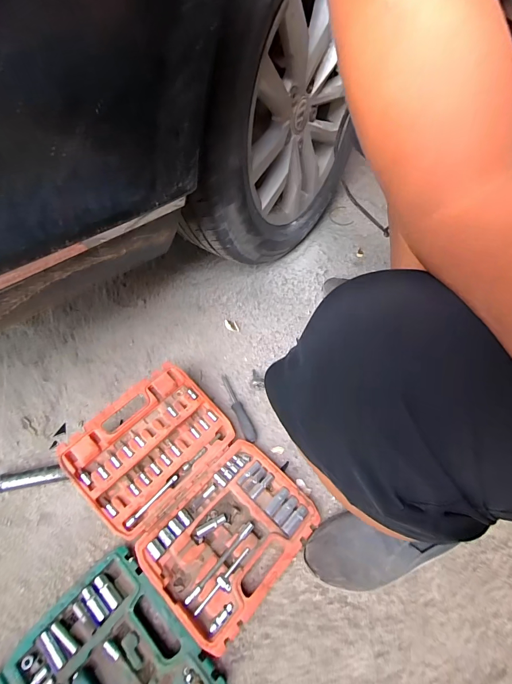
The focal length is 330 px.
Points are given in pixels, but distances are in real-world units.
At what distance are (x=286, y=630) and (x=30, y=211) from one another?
2.201ft

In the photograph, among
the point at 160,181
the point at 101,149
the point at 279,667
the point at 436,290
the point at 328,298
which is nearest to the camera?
the point at 436,290

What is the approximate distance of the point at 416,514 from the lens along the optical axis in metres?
0.226

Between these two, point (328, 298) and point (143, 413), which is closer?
point (328, 298)

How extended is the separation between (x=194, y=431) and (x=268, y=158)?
0.533 metres

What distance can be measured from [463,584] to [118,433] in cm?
62.6

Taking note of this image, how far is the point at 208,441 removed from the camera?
61.9 cm

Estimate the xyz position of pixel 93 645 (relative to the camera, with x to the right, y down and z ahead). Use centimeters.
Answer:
(-22.7, 42.2, 46.6)

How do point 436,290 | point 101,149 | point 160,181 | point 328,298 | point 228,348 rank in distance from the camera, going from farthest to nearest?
point 228,348 > point 160,181 > point 101,149 > point 328,298 > point 436,290

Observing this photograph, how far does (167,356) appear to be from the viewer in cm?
74.6

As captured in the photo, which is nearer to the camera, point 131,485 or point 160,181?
point 160,181

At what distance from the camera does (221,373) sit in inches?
28.85

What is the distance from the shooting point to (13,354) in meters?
0.725

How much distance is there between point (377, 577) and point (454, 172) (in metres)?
0.562

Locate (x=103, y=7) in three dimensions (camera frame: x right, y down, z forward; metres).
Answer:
(-0.123, -0.270, 0.270)

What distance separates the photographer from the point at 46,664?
1.473ft

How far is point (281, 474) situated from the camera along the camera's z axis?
23.93 inches

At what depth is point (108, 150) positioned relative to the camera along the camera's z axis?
343 mm

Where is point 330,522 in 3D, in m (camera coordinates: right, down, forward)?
(0.127, 0.306, 0.566)

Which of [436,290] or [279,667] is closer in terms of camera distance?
[436,290]

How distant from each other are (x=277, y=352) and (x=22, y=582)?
60.4 cm

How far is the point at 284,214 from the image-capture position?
804 millimetres

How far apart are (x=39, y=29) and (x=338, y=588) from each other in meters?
0.754
